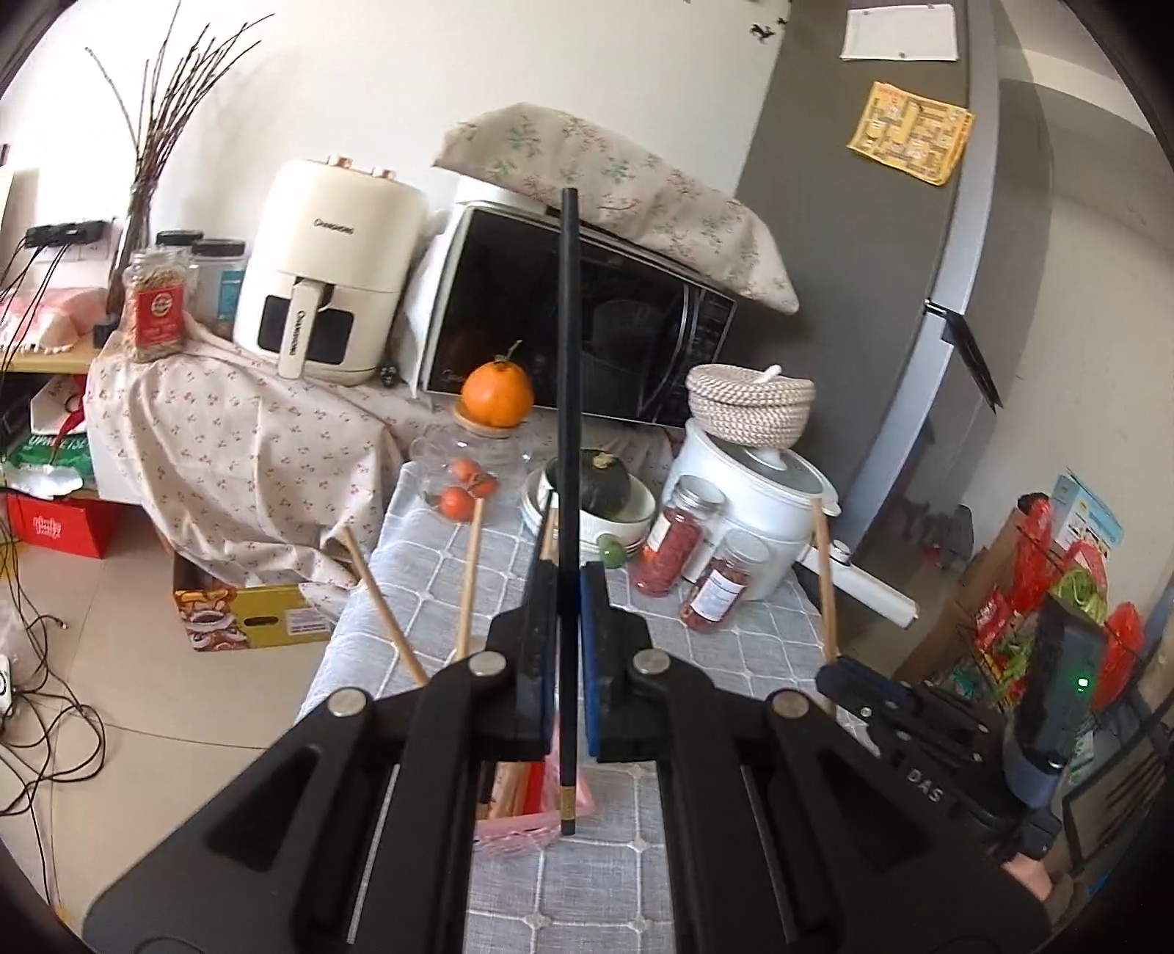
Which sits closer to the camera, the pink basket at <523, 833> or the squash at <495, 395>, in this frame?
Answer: The pink basket is closer to the camera.
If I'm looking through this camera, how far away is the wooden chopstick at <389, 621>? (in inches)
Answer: It's 7.7 inches away.
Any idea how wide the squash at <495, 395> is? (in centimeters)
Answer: It's about 7.9 centimeters across.
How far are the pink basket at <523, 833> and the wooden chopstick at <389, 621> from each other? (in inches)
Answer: Around 5.7 inches, point to point.
